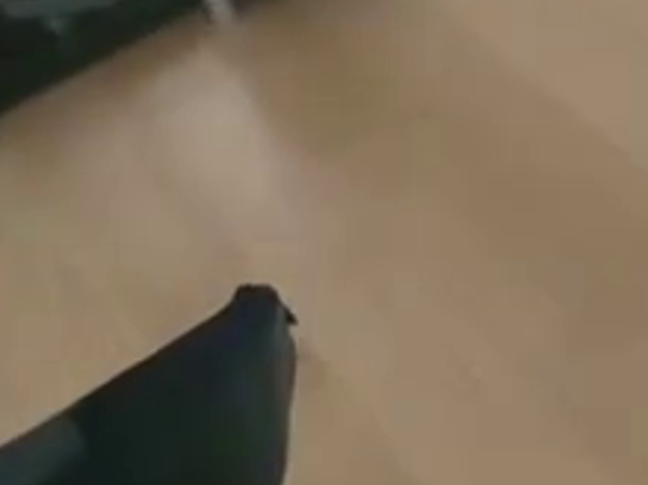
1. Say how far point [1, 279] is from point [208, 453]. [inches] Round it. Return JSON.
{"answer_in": 13}
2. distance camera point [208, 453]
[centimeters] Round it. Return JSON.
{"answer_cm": 8}
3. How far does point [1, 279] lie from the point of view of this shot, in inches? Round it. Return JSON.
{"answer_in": 15}
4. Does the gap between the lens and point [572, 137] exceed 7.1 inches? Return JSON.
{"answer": true}
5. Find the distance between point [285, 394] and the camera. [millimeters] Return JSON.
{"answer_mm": 103}
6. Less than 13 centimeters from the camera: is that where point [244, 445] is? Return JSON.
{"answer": true}
